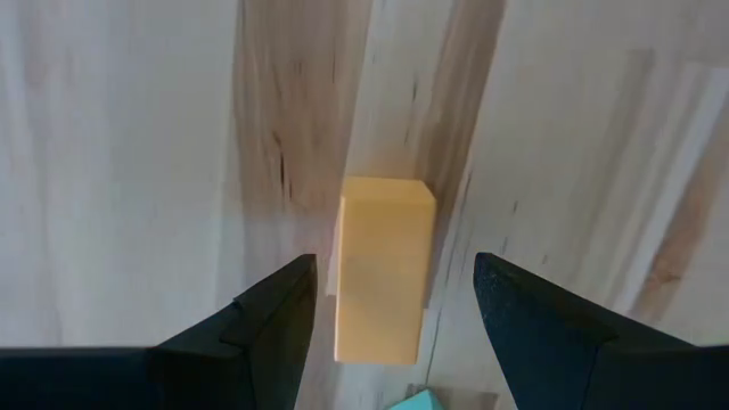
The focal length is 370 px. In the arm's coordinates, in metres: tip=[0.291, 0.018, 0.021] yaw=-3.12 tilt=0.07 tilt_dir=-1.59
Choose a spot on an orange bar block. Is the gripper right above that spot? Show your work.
Orange bar block: at (388, 205)
Where the gripper would land: (399, 262)
Gap right in the picture ~ -0.004 m
Gap up in the picture ~ 0.019 m
Picture right, in the arm's axes = (cos(yaw), sin(yaw)) = (cos(-3.12), sin(-3.12)) = (-1.000, -0.022)
Picture up, in the arm's axes = (-sin(yaw), cos(yaw)) = (0.022, -1.000)
Move = gap right * picture right + gap up * picture up = -0.004 * (-1.000, -0.022) + 0.019 * (0.022, -1.000) = (0.004, -0.019) m
New position = tip + move = (0.291, 0.018) + (0.004, -0.019) = (0.295, -0.001) m
Length of the move = sqrt(0.004**2 + (-0.019)**2) = 0.019 m
Lined up (within 0.02 m)? 0.019 < 0.02, so yes
